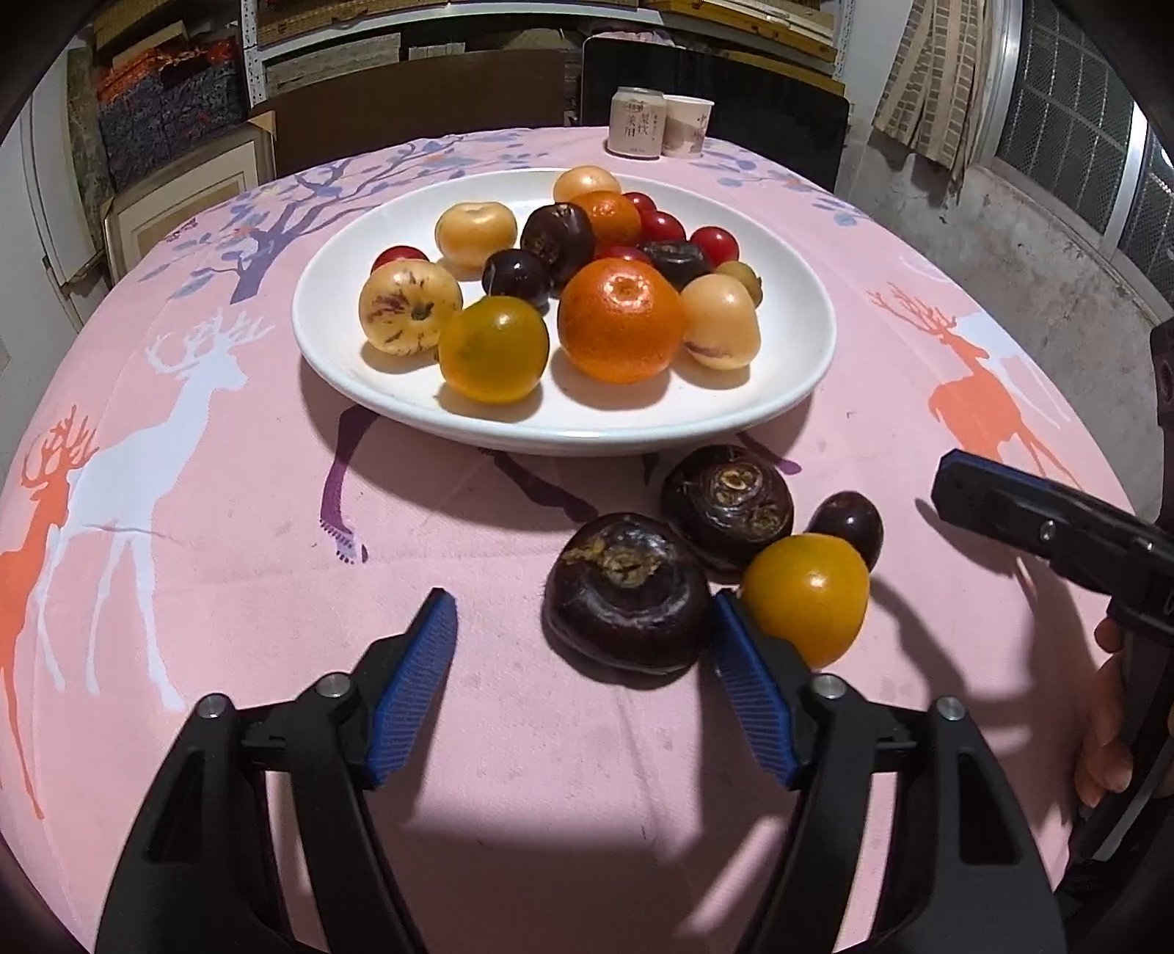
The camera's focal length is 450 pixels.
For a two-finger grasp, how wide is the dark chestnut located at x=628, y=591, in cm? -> 4.3cm or so.
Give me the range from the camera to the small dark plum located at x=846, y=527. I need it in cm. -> It's 12.0cm away.
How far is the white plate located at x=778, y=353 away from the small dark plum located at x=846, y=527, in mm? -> I'd say 96mm.
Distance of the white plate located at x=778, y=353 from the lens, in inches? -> Estimated at 7.2in.
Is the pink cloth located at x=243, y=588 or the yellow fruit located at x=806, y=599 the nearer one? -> It's the yellow fruit.
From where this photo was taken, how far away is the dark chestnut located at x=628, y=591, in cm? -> The dark chestnut located at x=628, y=591 sits about 11.0cm away.
